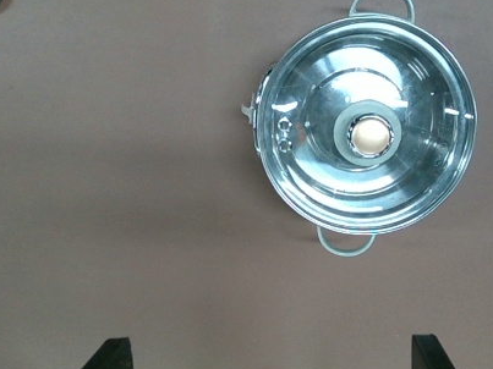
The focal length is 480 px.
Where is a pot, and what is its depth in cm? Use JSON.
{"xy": [362, 115], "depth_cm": 48.0}
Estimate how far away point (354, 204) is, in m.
0.588
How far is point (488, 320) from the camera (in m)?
0.706
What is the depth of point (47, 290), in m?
0.707
